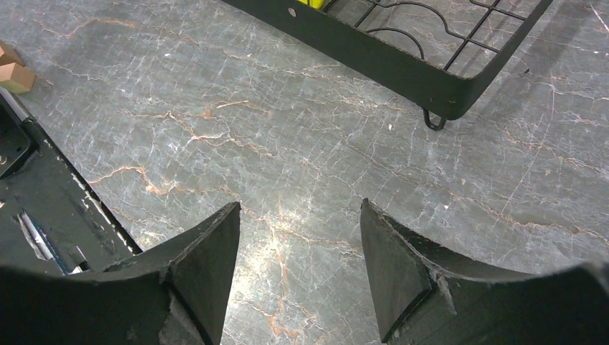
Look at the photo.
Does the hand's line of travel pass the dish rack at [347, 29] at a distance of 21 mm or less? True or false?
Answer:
false
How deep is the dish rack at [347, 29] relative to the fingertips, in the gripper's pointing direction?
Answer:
about 138 mm
